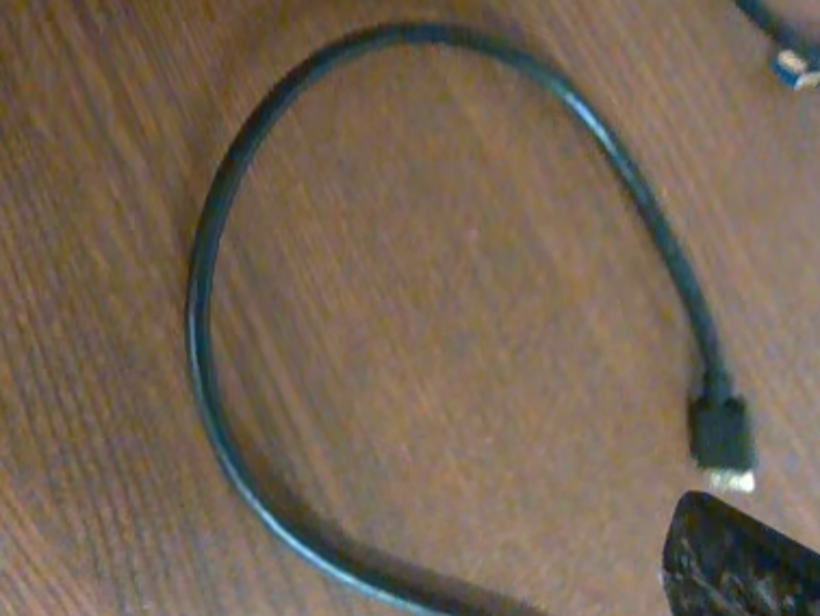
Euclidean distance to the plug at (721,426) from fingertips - 16.1 cm
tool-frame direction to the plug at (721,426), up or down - down
